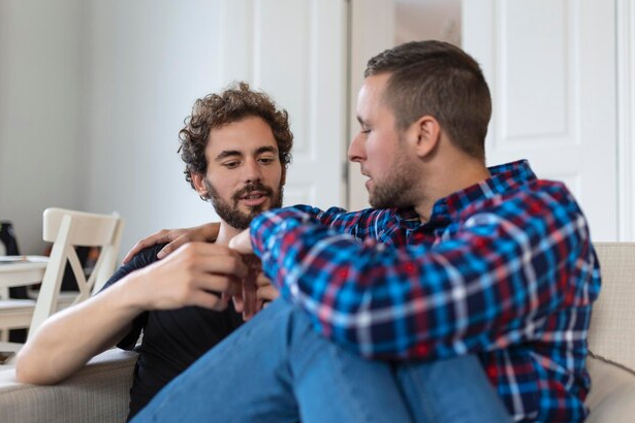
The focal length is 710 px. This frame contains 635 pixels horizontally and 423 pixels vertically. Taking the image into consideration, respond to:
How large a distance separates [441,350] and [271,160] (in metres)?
0.88

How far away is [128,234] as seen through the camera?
173 inches

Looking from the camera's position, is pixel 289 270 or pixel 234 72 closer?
pixel 289 270

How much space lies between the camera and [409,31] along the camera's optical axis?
661cm

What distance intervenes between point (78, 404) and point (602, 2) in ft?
7.58

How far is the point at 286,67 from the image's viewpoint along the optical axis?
331 centimetres

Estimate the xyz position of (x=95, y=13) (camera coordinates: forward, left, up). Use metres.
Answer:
(4.69, 1.46, 1.30)

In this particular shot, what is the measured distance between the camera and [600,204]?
2573 millimetres

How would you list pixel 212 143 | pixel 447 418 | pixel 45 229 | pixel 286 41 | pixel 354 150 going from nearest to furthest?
pixel 447 418
pixel 354 150
pixel 212 143
pixel 45 229
pixel 286 41

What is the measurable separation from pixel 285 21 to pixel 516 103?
1.17 meters

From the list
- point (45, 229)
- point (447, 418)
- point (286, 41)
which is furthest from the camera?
point (286, 41)

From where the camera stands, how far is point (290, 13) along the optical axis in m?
3.29

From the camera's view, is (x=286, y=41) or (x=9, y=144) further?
(x=9, y=144)

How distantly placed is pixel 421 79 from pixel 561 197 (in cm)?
30

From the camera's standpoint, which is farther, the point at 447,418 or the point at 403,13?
the point at 403,13

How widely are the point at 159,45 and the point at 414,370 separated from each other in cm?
382

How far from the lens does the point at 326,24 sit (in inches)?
128

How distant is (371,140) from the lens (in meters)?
1.12

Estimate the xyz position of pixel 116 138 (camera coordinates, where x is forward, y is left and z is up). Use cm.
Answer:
(455, 128, 46)

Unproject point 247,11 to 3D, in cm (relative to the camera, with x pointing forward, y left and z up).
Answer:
(334, 33, 94)

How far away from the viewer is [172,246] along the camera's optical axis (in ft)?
4.45

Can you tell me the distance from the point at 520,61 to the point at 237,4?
1361mm

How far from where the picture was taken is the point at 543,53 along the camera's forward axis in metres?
2.69
